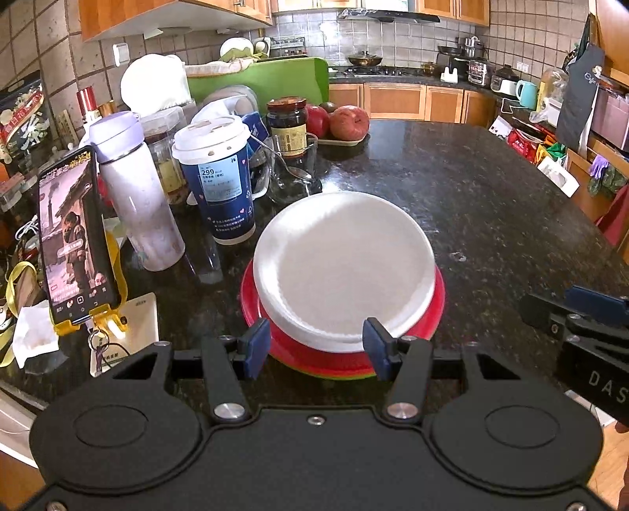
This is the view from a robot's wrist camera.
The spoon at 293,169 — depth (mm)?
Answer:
426
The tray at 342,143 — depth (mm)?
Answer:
569
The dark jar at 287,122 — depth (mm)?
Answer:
428
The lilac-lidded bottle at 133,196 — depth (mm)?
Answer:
268
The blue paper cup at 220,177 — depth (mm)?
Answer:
292
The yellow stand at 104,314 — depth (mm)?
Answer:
195
